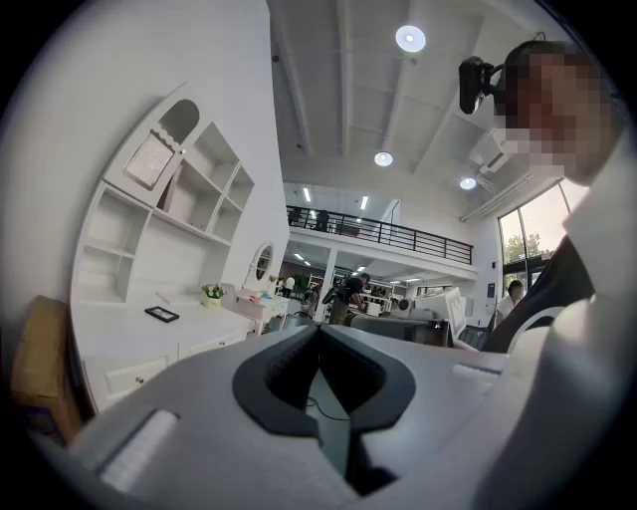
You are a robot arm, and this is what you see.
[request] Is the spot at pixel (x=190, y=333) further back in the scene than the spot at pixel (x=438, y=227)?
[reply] no
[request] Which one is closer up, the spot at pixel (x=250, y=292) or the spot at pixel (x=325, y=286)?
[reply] spot at pixel (x=250, y=292)
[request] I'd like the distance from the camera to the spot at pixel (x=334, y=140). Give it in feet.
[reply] 16.2
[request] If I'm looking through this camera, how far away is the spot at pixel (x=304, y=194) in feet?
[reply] 20.7
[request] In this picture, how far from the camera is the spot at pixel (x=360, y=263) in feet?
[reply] 19.1
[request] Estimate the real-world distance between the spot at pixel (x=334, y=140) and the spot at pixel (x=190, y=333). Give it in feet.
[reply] 21.5
